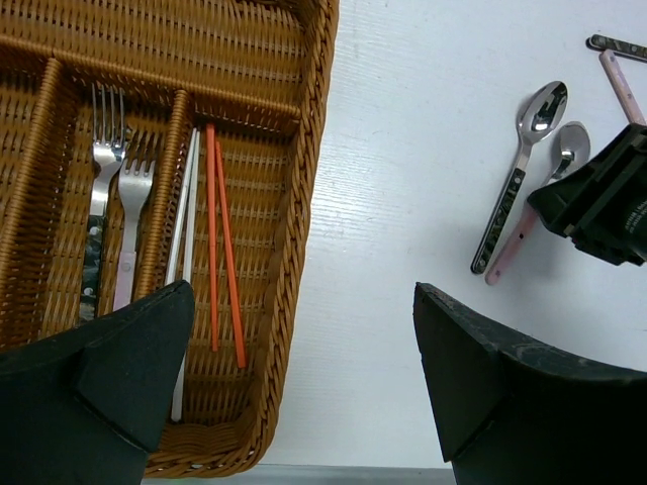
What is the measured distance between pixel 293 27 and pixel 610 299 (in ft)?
1.425

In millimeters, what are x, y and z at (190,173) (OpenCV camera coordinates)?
(-103, -60, 325)

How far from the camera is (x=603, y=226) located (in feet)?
1.025

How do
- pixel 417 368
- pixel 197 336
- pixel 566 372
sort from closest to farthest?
pixel 566 372
pixel 197 336
pixel 417 368

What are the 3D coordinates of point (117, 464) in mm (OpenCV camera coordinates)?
(-48, 53, 95)

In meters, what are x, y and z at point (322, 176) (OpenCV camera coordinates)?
(0.006, -0.064, 0.363)

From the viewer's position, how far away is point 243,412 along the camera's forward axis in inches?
12.66

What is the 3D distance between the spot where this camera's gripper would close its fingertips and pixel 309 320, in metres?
0.212

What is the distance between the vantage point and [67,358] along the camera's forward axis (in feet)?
0.253

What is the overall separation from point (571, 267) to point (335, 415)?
0.970 feet

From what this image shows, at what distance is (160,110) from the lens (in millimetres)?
323

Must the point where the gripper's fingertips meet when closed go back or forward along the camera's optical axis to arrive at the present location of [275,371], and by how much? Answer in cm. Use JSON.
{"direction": "forward", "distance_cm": 13.8}

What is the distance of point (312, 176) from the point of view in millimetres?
297

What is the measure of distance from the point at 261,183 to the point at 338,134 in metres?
0.087

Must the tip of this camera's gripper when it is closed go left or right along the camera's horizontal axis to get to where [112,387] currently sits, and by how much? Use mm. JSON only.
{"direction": "left", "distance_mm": 43}

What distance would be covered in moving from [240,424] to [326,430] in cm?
8.9

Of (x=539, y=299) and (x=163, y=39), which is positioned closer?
(x=163, y=39)

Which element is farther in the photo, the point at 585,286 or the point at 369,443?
the point at 585,286

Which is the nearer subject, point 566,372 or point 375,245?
point 566,372

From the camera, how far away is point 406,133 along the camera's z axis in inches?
15.10

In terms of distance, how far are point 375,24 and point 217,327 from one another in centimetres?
31.7

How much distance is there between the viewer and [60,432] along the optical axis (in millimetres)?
74

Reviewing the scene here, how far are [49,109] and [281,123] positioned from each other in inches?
6.29

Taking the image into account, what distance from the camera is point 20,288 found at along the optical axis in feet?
0.895

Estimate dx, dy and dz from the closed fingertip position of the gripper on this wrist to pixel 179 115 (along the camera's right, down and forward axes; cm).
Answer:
(-9.1, -10.9, 13.0)

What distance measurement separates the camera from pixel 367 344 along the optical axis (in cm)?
36.7

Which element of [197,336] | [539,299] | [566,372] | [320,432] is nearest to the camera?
[566,372]
